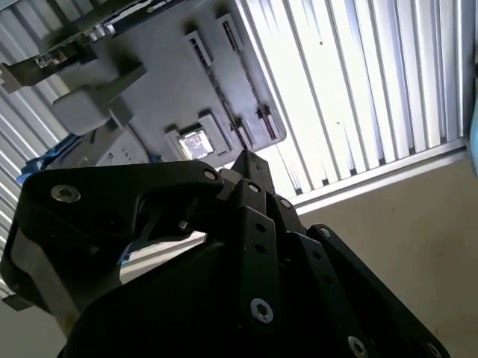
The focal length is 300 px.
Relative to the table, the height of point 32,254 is 291 millimeters.
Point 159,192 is 265 millimeters above the table.
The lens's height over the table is 341 millimeters.
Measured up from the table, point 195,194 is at 256 millimeters.
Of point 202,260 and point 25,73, point 25,73 is lower.
